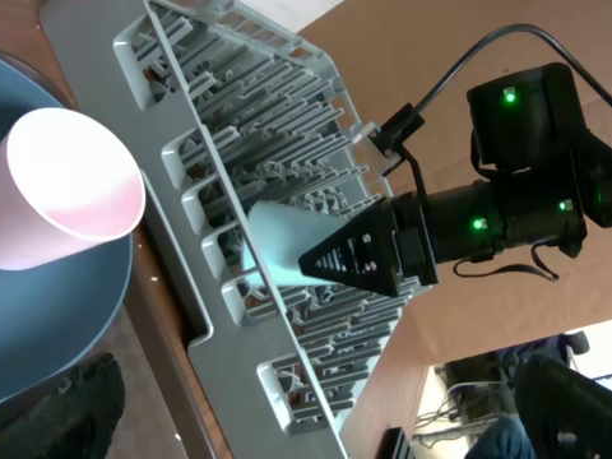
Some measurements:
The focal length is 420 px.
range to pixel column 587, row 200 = 26.7 centimetres
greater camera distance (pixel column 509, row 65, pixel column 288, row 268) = pixel column 509, row 65
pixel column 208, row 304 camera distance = 33.8 centimetres
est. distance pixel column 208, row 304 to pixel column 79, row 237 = 14.4 centimetres
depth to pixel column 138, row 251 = 34.8 centimetres
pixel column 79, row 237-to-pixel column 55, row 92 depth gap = 12.1 centimetres
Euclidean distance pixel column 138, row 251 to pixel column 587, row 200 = 33.8 centimetres
